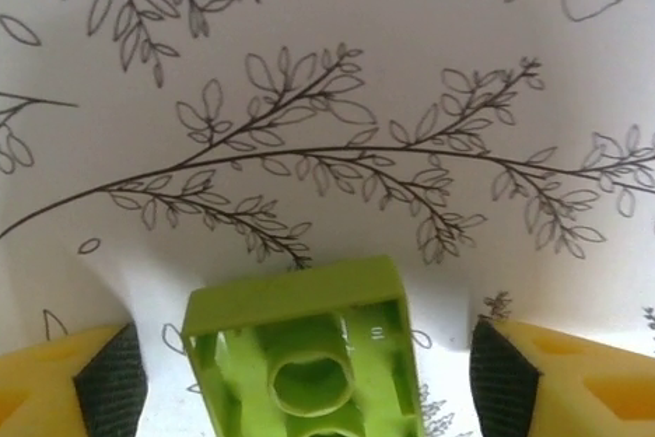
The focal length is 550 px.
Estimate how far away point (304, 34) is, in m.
0.07
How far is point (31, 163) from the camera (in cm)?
7.9
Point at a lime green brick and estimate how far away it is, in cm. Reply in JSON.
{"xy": [300, 356], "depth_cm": 8.0}
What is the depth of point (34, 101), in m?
0.08
